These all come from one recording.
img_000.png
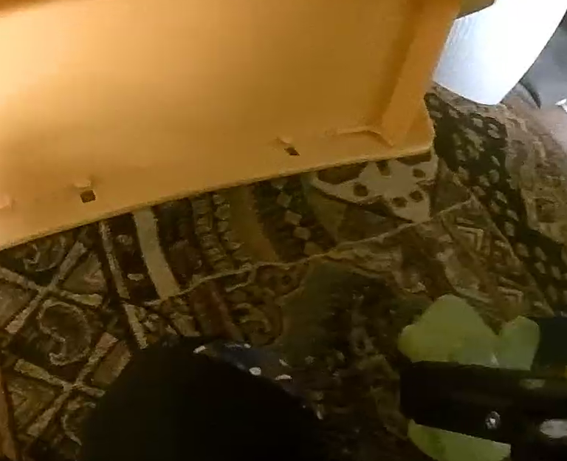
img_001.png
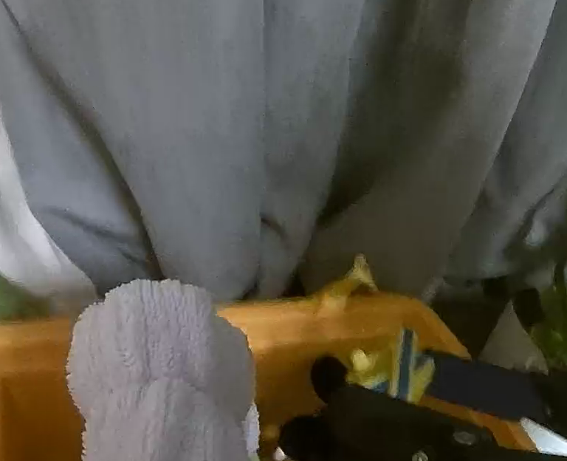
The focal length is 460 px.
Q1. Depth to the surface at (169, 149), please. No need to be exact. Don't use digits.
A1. two hundred twenty-nine millimetres

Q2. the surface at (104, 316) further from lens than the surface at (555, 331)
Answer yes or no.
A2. no

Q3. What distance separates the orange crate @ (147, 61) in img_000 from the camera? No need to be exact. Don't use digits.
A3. one hundred forty-five millimetres

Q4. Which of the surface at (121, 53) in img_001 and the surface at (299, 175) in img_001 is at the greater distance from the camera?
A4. the surface at (299, 175) in img_001

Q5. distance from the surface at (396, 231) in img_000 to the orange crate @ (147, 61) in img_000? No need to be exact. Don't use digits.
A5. one hundred thirty-five millimetres

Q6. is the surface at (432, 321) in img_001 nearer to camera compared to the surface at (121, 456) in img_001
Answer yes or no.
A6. no

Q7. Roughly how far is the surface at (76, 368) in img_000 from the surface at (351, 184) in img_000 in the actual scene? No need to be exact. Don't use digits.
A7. one hundred fifty-seven millimetres

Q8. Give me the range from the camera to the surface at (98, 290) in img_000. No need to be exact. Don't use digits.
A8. one hundred fifty-eight millimetres

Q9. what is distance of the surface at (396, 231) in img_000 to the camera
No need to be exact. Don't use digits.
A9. two hundred seventeen millimetres

